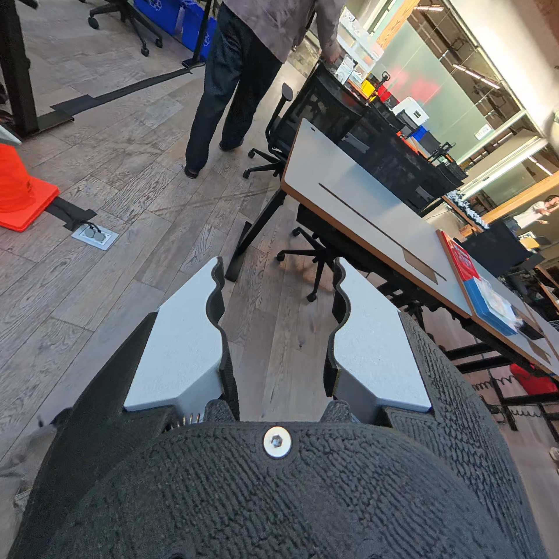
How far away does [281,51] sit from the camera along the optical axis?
4.332 ft

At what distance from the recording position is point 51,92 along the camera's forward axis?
1468 millimetres

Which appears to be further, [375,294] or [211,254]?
[211,254]

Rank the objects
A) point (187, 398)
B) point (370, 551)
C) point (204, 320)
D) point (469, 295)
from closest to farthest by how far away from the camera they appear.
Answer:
point (370, 551) → point (187, 398) → point (204, 320) → point (469, 295)

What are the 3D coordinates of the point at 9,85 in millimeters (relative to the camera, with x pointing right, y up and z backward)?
(-1214, 873, -1054)

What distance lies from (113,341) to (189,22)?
11.949 ft

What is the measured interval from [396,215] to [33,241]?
1.82 meters

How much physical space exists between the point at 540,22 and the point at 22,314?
7.96m

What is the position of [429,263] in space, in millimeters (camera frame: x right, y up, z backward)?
(824, 89, -1288)

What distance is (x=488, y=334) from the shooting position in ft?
4.59

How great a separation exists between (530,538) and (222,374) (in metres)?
0.07

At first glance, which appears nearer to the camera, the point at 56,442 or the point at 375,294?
the point at 56,442

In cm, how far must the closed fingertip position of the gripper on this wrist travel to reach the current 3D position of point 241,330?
126.1

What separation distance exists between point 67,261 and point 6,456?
72.4 centimetres

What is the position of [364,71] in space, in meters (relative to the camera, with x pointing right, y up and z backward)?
(1.455, 3.546, -3.992)

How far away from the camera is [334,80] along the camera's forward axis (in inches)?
58.87

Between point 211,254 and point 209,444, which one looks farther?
point 211,254

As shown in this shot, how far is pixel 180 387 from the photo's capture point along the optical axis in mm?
65

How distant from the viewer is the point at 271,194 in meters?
2.25

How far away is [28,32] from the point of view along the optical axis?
1612 millimetres

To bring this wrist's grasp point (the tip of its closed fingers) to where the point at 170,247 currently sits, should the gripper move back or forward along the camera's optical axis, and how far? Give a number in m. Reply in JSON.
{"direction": "forward", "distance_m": 1.227}

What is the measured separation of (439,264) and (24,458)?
6.423ft

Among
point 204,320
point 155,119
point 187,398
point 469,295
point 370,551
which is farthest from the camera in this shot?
point 155,119

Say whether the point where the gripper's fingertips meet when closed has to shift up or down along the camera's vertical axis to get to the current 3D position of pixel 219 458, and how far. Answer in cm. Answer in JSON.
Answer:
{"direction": "down", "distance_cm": 5.0}

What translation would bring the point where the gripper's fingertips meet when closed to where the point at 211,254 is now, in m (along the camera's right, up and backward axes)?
(-0.438, 0.147, -1.359)

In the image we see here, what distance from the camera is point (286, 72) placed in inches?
192.80

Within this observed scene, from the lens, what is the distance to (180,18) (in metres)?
2.78
